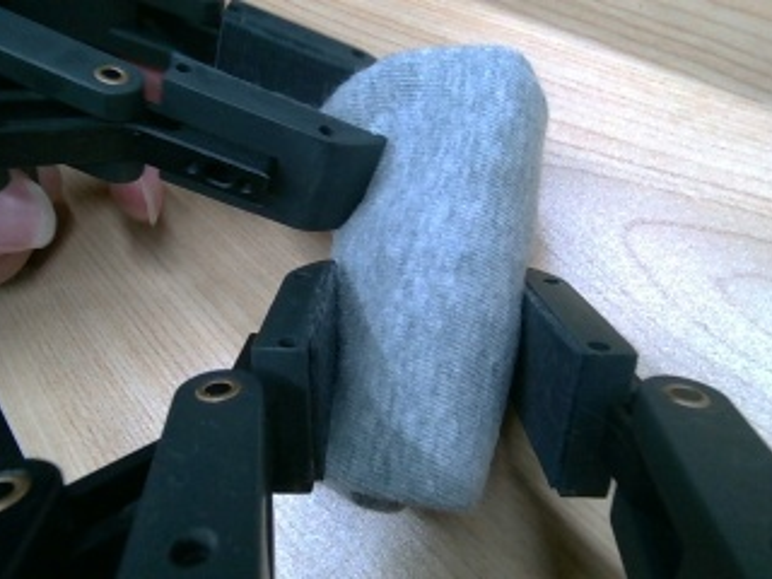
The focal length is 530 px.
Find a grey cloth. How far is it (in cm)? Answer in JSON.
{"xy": [433, 240], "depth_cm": 8.0}
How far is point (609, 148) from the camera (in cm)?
12.5
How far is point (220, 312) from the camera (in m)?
0.138
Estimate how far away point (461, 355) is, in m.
0.074
